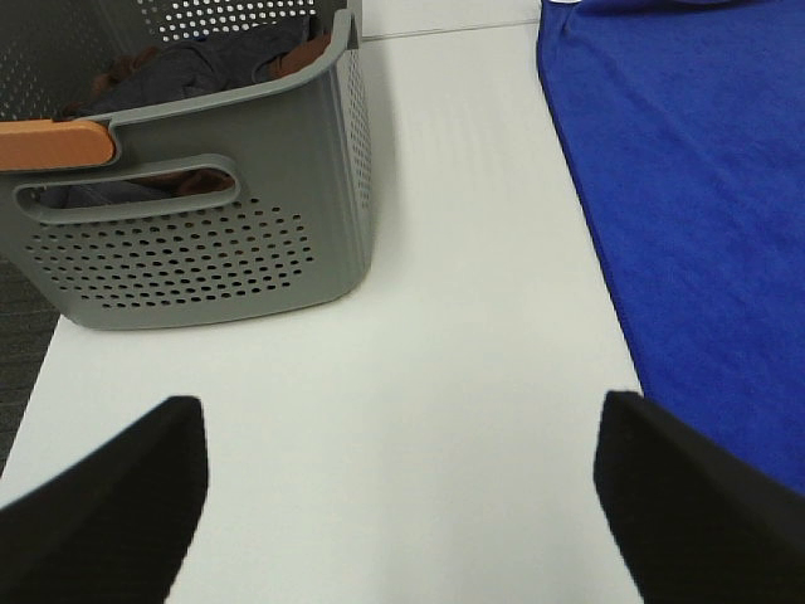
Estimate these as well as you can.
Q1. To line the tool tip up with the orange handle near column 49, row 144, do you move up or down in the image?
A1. up

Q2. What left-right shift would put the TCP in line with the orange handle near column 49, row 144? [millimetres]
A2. left: 167

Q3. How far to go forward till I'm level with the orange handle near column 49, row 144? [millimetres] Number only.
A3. 207

